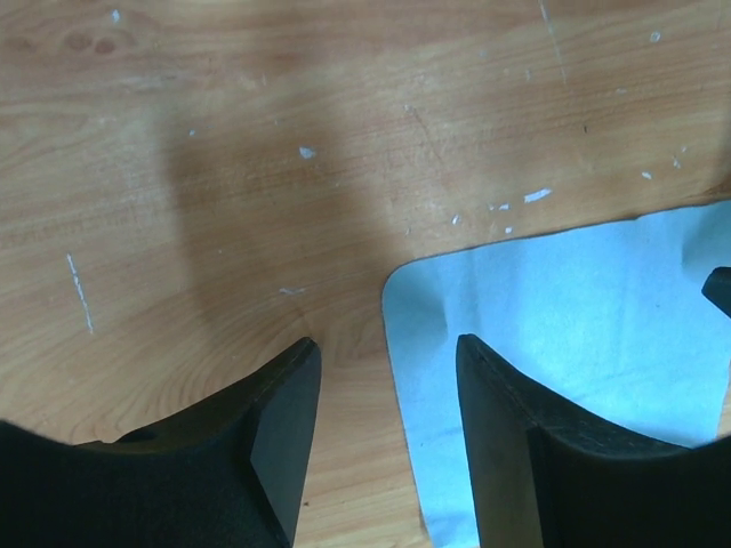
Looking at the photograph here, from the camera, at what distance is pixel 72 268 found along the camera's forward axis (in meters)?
0.13

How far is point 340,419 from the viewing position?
16.6 cm

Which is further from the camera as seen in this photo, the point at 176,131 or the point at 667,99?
the point at 667,99

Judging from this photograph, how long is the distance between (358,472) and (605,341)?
0.10 metres

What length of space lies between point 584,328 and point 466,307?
0.05m

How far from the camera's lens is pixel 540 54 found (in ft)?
0.43

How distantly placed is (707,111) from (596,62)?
4.4 centimetres

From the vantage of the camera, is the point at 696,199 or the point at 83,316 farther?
the point at 696,199

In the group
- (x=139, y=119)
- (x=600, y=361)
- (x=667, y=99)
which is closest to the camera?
(x=139, y=119)

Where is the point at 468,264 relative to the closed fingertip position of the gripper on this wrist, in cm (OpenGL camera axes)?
(2.7, 2.3, -0.4)

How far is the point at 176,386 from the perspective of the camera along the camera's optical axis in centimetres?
15.0

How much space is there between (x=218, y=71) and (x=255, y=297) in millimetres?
61

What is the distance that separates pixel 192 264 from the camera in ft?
0.45

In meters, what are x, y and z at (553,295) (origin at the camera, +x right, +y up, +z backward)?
(0.063, -0.007, -0.164)

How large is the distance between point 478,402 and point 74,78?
11.7cm

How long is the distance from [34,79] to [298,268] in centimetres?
7.6

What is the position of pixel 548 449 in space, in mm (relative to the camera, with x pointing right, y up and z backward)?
(24, -23, -64)

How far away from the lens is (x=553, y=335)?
17.0 cm

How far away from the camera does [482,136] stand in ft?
0.45

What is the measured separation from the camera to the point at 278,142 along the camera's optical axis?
128 millimetres

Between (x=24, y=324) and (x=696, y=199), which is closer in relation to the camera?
(x=24, y=324)

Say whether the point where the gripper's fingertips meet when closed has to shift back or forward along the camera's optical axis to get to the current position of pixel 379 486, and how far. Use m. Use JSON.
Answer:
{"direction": "forward", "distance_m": 0.033}

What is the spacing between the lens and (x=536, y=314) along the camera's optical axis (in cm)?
16.5

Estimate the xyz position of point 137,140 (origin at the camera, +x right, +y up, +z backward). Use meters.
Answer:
(-0.055, 0.032, -0.122)

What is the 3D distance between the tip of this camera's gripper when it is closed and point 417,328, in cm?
1.5

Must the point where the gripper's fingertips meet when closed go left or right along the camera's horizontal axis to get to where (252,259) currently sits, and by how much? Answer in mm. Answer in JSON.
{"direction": "left", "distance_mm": 37}

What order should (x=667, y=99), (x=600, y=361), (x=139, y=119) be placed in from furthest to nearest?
(x=600, y=361) → (x=667, y=99) → (x=139, y=119)
